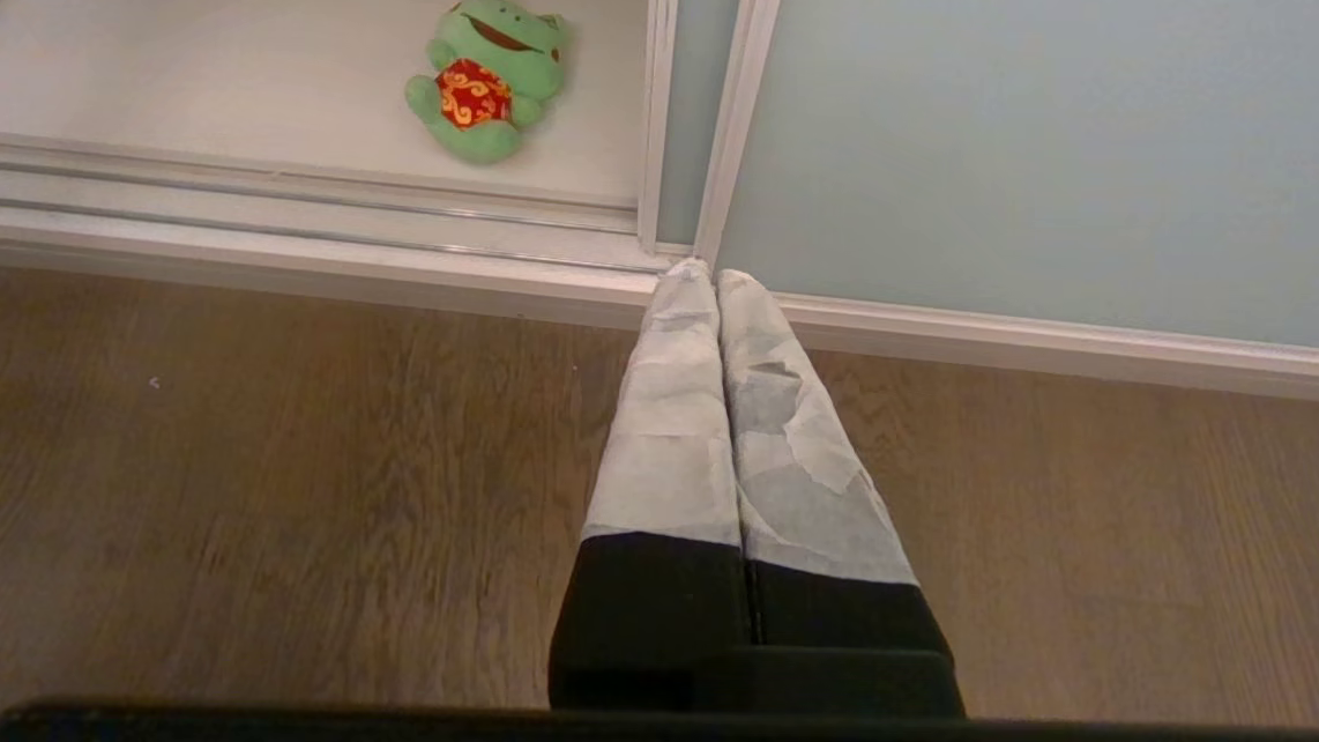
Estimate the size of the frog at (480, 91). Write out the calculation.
Actual size: about 16.1 cm
Edge pixels: (450, 151), (523, 7)
Size in the image = sqrt((523 - 450)^2 + (151 - 7)^2) = 161 px
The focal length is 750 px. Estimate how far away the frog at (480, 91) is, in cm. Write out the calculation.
Depth = focal length * actual size / size in the image = 750 * 16.1 / 161 = 75.0 cm
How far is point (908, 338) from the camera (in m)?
0.727
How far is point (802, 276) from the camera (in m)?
0.654
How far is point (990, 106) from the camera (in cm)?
46.0
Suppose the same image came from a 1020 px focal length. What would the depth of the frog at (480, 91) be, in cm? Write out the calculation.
Depth = focal length * actual size / size in the image = 1020 * 16.1 / 161 = 102.0 cm
